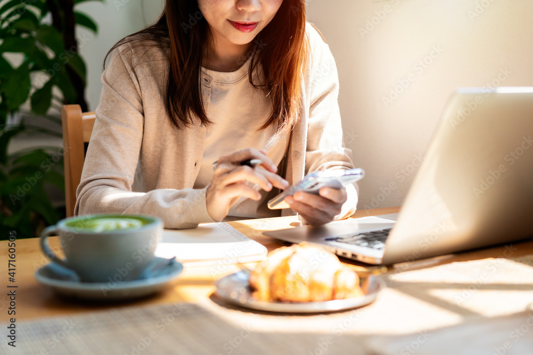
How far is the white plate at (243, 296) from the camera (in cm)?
50.3
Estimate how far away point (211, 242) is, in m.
0.74
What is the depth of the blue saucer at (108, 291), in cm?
52.0
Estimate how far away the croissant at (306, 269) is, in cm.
51.0
